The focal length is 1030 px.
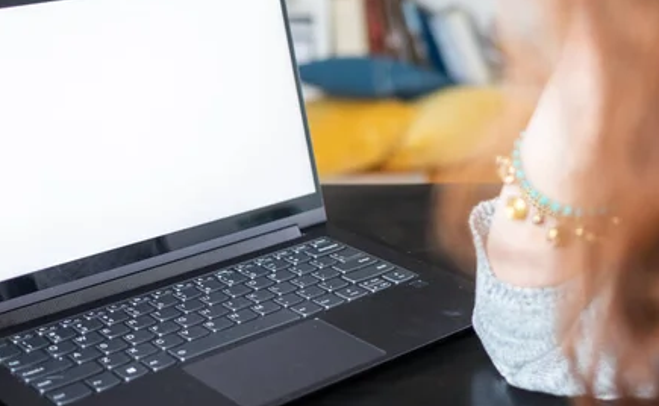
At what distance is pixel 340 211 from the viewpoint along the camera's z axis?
1.16 meters

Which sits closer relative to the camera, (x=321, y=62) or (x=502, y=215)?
(x=502, y=215)

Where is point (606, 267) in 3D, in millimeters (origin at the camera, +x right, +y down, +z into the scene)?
(181, 42, 676)

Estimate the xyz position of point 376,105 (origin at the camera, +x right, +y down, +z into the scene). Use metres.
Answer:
(0.12, -0.25, 2.60)

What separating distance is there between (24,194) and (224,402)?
0.99 feet

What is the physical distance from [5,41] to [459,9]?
2.25 metres

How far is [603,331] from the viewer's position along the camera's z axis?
69 cm

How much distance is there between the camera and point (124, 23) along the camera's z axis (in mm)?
993

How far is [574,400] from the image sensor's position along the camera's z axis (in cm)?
76

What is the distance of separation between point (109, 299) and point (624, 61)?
504 mm

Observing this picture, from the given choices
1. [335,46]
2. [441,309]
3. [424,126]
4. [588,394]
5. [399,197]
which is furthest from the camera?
[335,46]

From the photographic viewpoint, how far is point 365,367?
796 millimetres

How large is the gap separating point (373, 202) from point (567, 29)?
21.5 inches

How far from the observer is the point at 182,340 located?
83 cm

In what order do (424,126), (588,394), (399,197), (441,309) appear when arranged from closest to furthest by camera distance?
(588,394) → (441,309) → (399,197) → (424,126)

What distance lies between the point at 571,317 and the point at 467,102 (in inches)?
72.5

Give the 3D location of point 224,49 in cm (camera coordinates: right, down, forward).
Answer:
(-11, -16, 106)

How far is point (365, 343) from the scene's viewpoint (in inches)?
32.9

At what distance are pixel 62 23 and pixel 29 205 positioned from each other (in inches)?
6.8

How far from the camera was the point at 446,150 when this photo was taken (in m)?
2.38

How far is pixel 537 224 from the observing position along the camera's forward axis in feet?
2.45

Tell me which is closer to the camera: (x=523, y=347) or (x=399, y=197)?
(x=523, y=347)

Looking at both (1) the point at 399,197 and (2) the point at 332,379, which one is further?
(1) the point at 399,197
